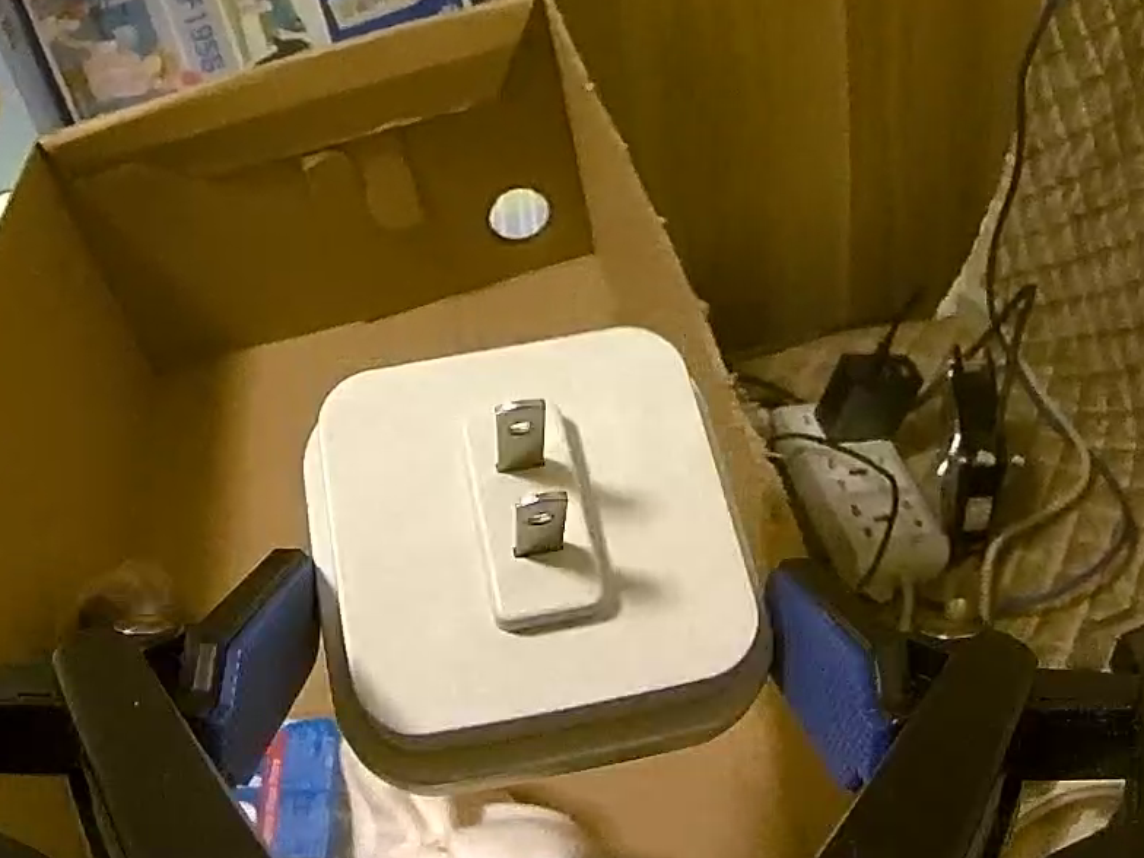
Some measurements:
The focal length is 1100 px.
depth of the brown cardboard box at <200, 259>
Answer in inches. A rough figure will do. That's 17 in.
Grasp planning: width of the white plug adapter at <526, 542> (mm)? It's about 51 mm across.
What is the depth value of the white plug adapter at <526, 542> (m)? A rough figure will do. 0.13 m, roughly.
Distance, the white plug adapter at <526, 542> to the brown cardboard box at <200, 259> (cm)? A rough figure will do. The distance is about 35 cm.
